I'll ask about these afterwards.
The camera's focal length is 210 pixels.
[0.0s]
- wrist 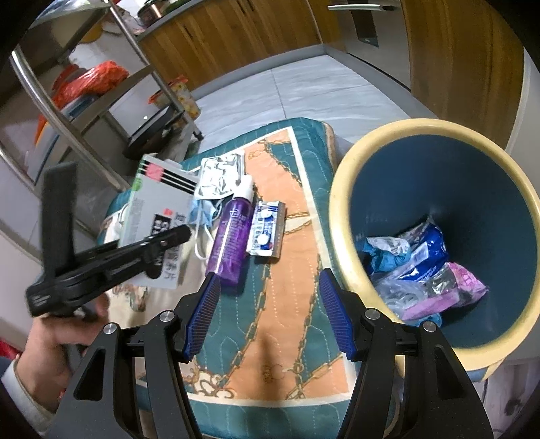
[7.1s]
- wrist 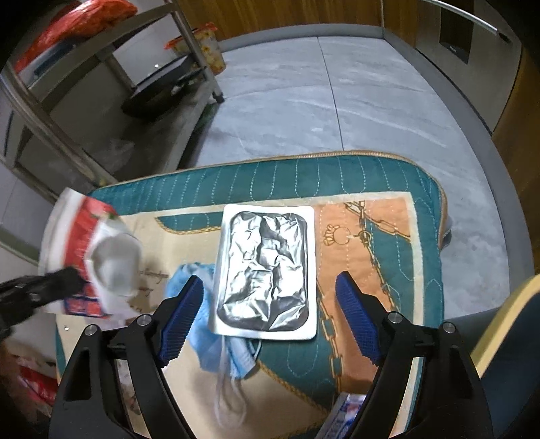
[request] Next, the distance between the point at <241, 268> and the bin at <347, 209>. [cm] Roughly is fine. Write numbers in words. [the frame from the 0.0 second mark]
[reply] Eleven centimetres
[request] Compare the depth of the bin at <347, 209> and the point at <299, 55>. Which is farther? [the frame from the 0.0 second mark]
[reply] The point at <299, 55>
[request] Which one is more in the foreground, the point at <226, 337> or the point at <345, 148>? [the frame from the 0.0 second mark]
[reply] The point at <226, 337>
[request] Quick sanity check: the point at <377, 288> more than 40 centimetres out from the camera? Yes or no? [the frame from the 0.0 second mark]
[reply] No
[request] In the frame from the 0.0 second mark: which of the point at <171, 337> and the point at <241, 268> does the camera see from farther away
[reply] The point at <241, 268>
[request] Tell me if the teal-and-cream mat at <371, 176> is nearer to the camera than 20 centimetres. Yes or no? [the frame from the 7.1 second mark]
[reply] Yes
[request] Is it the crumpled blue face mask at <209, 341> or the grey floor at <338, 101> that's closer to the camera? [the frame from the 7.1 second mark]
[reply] The crumpled blue face mask
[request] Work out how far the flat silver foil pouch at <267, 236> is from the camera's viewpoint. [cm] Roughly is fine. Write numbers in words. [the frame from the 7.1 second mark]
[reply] Fourteen centimetres
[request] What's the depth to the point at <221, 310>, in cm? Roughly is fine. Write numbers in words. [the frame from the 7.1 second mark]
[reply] Twelve centimetres
